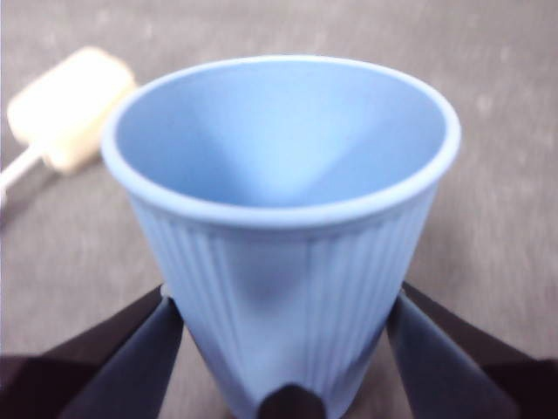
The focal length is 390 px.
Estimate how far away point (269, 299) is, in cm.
7.3
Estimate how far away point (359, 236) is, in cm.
6.5
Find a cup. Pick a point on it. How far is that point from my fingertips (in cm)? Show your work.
Where the fingertips would meet: pixel (285, 284), depth ~ 13.4 cm
Cup: pixel (280, 176), depth ~ 13.1 cm
Forward = object depth - fingertip depth = 13.1 - 13.4 = -0.3 cm
Right of the fingertips ~ -0.2 cm
Down from the fingertips ~ -3.6 cm
Distance = sqrt(forward**2 + right**2 + down**2) = sqrt((-0.3)**2 + (-0.2)**2 + (-3.6)**2) = 3.6 cm
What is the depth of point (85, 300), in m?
0.20
